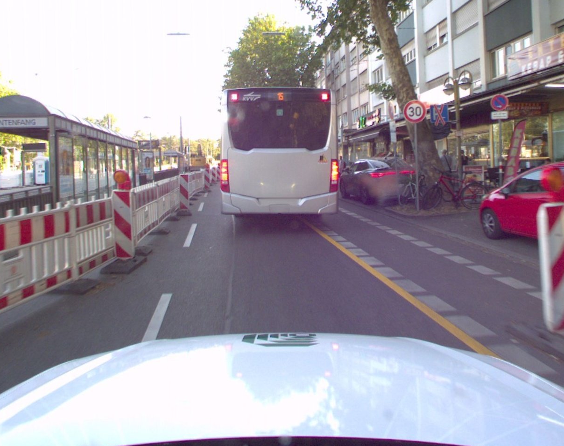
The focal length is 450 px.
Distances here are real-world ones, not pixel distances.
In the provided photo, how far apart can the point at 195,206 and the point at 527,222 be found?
10.8 m

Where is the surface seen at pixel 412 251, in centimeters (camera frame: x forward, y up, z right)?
(783, -45, 221)

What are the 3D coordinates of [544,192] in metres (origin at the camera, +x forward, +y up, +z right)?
(7.19, 0.50, 4.12)

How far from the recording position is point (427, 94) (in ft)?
67.0

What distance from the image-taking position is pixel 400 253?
777 centimetres

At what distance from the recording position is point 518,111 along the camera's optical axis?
1508 centimetres

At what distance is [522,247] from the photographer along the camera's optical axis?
311 inches

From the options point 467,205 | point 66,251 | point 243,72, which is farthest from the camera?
point 243,72

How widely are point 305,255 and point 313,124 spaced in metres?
2.99

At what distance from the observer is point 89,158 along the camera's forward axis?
44.2 feet

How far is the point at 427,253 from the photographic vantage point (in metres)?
7.63

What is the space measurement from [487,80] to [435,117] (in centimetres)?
519

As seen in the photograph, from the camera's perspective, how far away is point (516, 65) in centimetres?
1356

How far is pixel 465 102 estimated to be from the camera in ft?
55.0

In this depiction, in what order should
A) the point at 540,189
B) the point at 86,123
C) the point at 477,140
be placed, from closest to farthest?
1. the point at 540,189
2. the point at 86,123
3. the point at 477,140

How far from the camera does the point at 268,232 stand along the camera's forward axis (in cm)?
1000

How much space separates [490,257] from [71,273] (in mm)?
6068

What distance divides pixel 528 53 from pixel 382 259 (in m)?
9.78

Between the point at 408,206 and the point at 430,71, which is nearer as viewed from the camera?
the point at 408,206

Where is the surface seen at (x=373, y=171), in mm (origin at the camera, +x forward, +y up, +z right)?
(15059, 1730, 3049)

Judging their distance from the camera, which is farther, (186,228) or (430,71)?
(430,71)

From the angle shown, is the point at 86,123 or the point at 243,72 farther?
the point at 243,72

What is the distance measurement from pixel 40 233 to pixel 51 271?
485 millimetres
